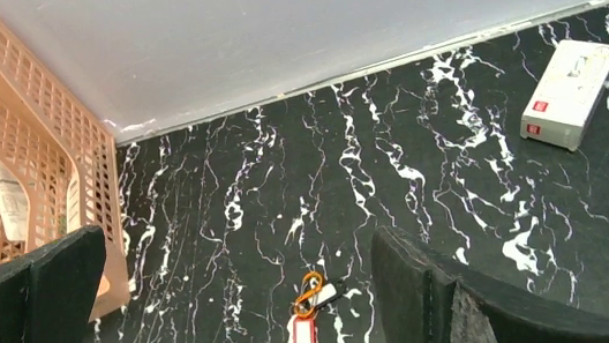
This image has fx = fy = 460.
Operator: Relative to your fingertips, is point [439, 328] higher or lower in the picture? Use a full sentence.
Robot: Point [439, 328] is lower in the picture.
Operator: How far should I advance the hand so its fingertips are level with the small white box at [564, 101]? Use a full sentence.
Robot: Moving straight along its axis, the tool tip reaches the level of the small white box after 25.9 centimetres.
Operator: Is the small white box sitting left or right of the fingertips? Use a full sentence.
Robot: To grasp the small white box, the jaws have to slide right.
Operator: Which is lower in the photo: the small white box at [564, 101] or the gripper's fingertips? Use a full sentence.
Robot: In the photo, the gripper's fingertips appear lower than the small white box at [564, 101].
